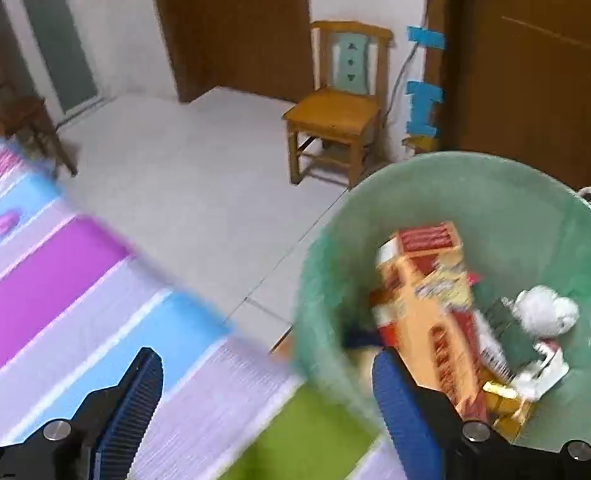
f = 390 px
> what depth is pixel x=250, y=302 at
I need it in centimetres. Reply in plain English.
104 centimeters or so.
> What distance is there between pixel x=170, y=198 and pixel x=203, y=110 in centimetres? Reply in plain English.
They're about 66 centimeters apart.
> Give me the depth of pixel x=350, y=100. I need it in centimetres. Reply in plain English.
Looks like 122 centimeters.
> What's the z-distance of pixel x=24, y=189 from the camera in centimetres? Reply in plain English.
30 centimeters, roughly.
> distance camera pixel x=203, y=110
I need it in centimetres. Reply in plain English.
182 centimeters, roughly.
